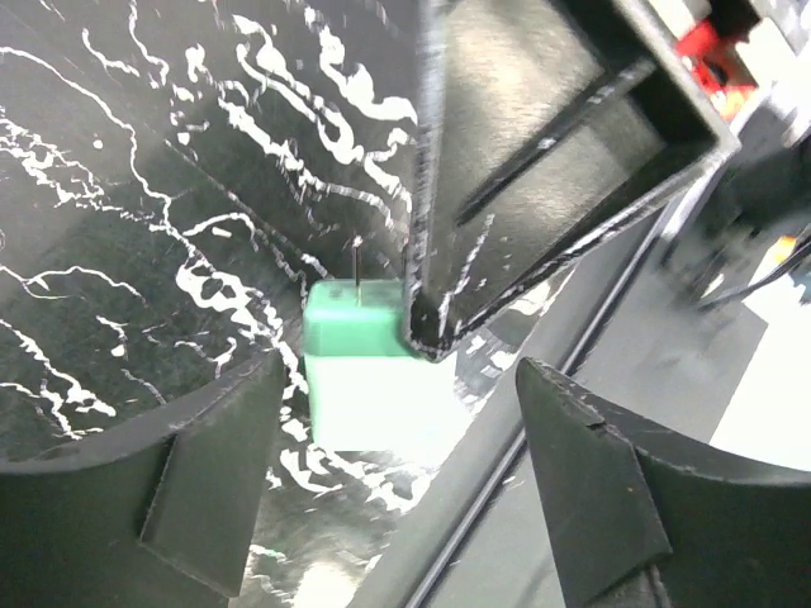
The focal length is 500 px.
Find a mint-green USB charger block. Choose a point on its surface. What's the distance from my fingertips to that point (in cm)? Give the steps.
Where the fingertips would meet: at (401, 372), depth ≈ 14.9 cm
Mint-green USB charger block: at (378, 398), depth ≈ 13.2 cm
Forward = object depth - fingertip depth = 13.2 - 14.9 = -1.7 cm
Right of the fingertips ≈ -0.6 cm
Down from the fingertips ≈ 0.5 cm
Straight-line distance = √(forward² + right² + down²) = √((-1.7)² + (-0.6)² + 0.5²) = 1.9 cm
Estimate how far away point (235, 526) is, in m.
0.110
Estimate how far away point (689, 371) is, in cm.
36.5
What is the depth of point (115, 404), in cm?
27.7
